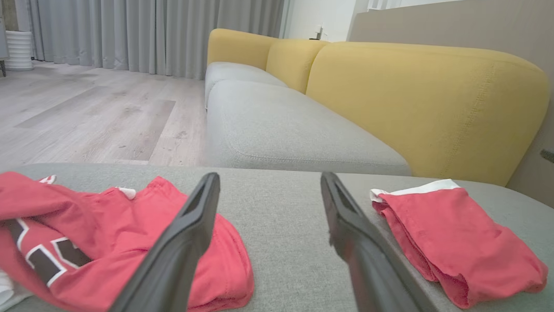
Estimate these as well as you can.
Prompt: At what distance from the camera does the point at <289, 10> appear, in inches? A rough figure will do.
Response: It's about 125 in away.

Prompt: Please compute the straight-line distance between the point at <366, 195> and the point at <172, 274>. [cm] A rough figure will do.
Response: Around 39 cm, point to point.

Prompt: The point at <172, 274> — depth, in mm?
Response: 61 mm from the camera.

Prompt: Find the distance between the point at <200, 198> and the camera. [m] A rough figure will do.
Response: The point at <200, 198> sits about 0.09 m away.

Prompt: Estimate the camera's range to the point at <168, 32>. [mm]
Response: About 3186 mm.

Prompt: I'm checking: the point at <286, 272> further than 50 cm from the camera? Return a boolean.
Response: False

